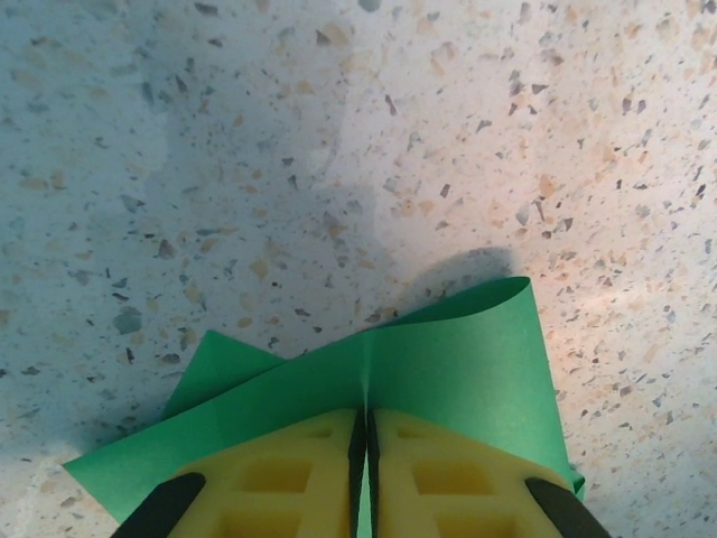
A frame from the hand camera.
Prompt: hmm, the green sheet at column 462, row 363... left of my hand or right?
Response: Right

